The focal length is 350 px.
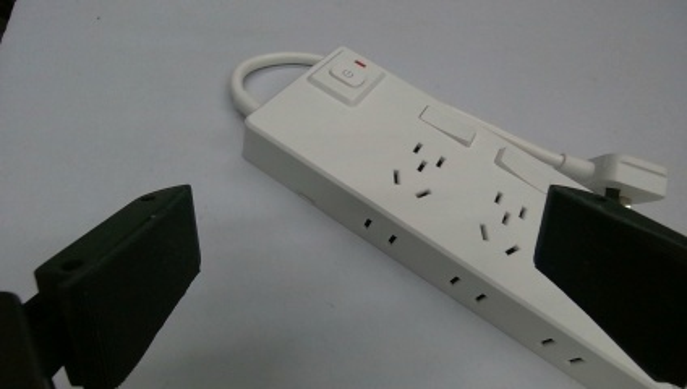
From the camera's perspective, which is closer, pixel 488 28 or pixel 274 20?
pixel 274 20

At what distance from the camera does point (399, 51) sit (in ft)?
0.846

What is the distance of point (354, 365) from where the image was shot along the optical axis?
0.134 m

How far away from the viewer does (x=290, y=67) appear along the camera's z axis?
8.63 inches

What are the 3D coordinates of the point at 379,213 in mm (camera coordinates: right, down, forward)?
(15, 8, 147)

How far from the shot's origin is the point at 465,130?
0.600 ft

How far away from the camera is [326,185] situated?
0.153 metres

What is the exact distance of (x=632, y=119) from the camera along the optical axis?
0.930 feet

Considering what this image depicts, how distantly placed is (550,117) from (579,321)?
0.170m

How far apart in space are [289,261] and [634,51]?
1.398ft

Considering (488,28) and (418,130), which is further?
(488,28)

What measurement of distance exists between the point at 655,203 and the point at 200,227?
27.9 centimetres

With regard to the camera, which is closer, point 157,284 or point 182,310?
point 157,284

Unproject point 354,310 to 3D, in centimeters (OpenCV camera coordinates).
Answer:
(0.4, 4.8, 14.5)

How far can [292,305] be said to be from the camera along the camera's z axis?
141mm

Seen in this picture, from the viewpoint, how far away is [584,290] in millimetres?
79

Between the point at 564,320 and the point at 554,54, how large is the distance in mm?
270
